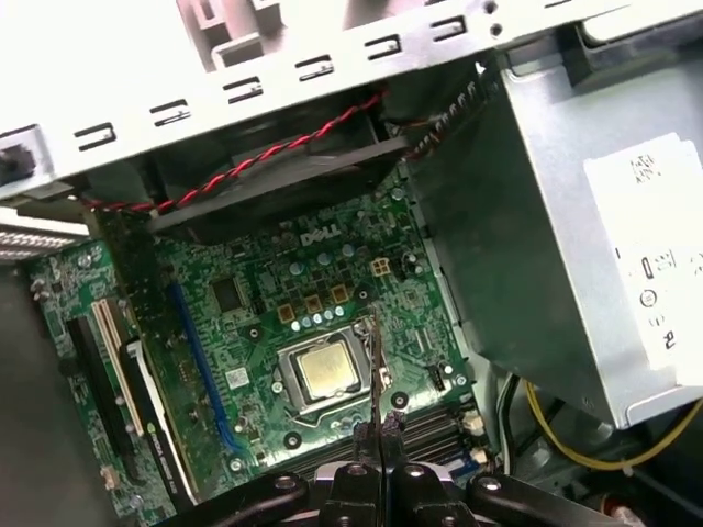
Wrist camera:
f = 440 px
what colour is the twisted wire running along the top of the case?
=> the twisted wire is red and black.
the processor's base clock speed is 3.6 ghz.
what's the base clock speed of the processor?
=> 3.6 ghz
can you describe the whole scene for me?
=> this is a look inside an open desktop computer, with a circuit board at the bottom of the case and a processor sitting in its socket. a big metal power supply is on the right, and a few cables run around the edges. a dark gripper reaches in from the bottom of the view.
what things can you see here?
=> motherboard, processor, power supply, wires, expansion slots, metal case frame, black gripper
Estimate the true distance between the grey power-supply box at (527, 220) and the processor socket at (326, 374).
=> 0.167 meters
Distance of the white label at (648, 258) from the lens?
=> 0.154 meters
